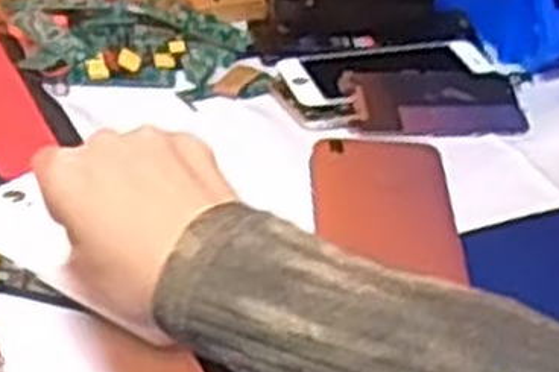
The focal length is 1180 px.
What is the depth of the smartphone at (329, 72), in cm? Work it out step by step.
Edge pixels: (279, 89), (489, 57)
True size parallel to the image plane ≈ 13.7 cm
Size in pixels = sqrt((489 - 279)^2 + (89 - 57)^2) = 212 px
Depth = focal length * true size / size in pixels = 1180 * 13.7 / 212 = 76.3 cm
